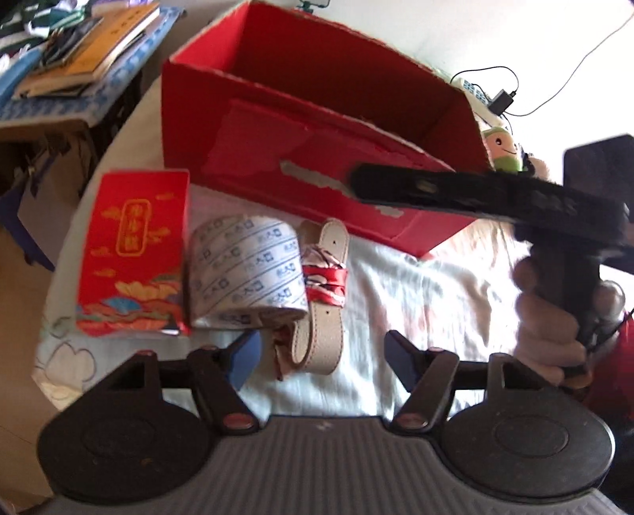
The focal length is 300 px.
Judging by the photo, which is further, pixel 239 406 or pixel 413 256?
pixel 413 256

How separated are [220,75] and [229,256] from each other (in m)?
0.119

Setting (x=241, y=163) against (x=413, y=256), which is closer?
(x=241, y=163)

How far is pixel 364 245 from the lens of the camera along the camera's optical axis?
0.301m

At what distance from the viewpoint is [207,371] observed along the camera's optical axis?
3.22 inches

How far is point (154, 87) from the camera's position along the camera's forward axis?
11.12 inches

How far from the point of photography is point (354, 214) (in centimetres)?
27.1

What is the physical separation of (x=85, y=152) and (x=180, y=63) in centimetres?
48.4

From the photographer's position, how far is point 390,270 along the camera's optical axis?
30.1 cm

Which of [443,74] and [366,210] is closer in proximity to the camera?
[366,210]

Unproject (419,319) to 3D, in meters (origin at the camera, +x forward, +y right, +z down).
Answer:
(0.290, 0.098, 0.058)

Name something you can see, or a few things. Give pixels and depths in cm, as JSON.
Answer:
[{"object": "small red printed box", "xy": [135, 254], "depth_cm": 17.3}, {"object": "green plush toy", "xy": [503, 149], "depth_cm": 35.4}, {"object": "large open red cardboard box", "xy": [317, 119], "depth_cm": 17.9}]

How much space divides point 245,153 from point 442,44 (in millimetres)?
699

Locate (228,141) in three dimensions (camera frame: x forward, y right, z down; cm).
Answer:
(20.5, -7.5, -9.4)

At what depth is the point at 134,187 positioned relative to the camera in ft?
0.620

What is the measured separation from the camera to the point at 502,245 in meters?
0.405

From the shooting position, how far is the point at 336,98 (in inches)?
13.61

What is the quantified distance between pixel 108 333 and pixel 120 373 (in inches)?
4.98
